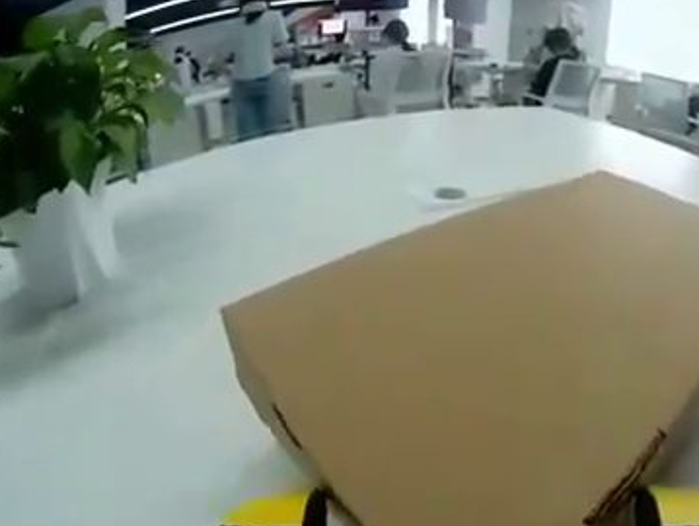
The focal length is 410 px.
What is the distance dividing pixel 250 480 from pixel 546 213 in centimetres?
21.9

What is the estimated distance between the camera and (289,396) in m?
0.12

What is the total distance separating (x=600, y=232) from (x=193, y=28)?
22.833 feet

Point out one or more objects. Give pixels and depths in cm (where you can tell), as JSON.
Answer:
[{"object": "round cable port", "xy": [448, 195]}, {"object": "potted plant", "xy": [39, 156]}, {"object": "round white table", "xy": [90, 468]}, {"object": "closed brown cardboard shoe box", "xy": [497, 351], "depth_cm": 12.6}]

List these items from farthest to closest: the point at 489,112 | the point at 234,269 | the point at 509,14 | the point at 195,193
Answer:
the point at 509,14
the point at 489,112
the point at 195,193
the point at 234,269

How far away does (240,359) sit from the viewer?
16.0 cm

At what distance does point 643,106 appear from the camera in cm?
278.7

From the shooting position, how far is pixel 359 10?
9.820 feet

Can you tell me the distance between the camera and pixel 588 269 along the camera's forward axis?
0.16 m

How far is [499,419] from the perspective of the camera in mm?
103

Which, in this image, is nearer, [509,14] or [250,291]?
[250,291]

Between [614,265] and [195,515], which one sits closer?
[614,265]

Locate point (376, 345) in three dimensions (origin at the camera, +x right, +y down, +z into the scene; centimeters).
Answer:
(0.9, 2.7, 13.7)

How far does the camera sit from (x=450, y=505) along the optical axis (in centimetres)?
8.5

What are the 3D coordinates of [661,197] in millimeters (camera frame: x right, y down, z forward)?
(210, -54, 226)

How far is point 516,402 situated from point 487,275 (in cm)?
6.6

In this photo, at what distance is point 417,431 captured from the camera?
106 mm

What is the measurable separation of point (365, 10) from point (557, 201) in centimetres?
346.4
